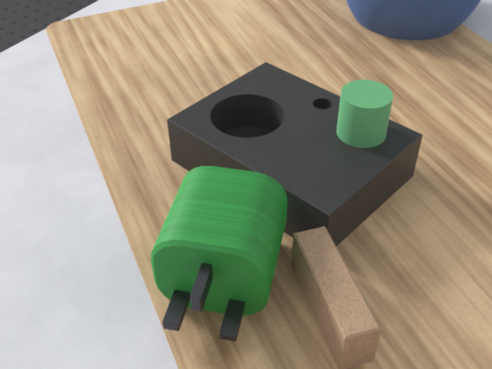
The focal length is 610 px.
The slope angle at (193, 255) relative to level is 90 degrees.
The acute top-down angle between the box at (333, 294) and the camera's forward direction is 16 degrees.
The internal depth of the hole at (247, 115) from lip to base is 2 centimetres.
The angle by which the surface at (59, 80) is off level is 1 degree.
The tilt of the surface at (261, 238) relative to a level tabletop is 43 degrees.
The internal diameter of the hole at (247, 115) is 4 centimetres.
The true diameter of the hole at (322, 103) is 1 centimetre.
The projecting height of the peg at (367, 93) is 2 centimetres.
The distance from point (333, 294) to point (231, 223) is 5 centimetres.
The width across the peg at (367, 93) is 2 centimetres.
